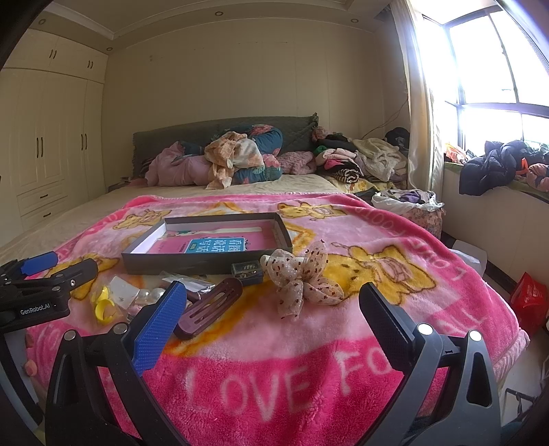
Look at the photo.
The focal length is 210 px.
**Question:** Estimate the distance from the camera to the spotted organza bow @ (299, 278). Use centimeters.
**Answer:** 27.0 centimeters

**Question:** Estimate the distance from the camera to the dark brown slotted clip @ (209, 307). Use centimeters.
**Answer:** 24.0 centimeters

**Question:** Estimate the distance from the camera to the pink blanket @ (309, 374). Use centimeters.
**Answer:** 16.2 centimeters

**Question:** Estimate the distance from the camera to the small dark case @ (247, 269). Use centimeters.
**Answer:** 30.0 centimeters

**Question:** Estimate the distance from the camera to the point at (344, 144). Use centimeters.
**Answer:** 180.6 centimeters

